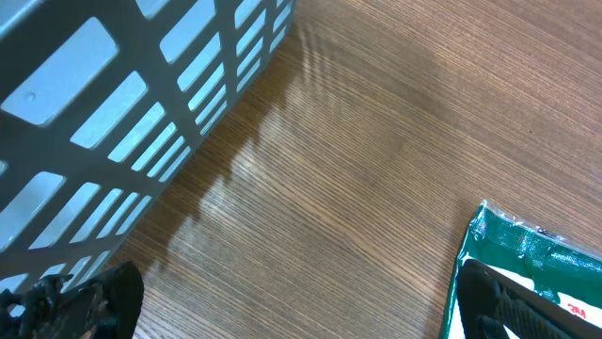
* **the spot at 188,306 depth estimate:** 20.9 cm
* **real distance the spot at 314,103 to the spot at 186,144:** 11.5 cm
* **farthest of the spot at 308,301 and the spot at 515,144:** the spot at 515,144
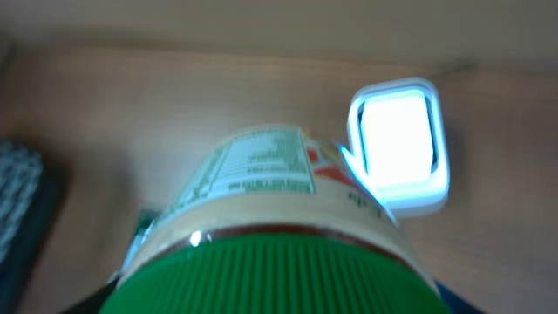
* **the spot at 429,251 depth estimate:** 31.9 cm
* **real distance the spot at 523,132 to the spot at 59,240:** 67.4 cm
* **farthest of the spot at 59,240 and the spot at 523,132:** the spot at 59,240
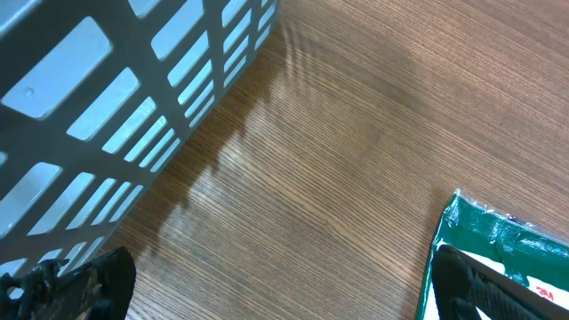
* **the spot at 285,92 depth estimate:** 25.2 cm
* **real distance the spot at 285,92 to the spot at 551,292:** 27.0 cm
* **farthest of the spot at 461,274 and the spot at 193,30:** the spot at 193,30
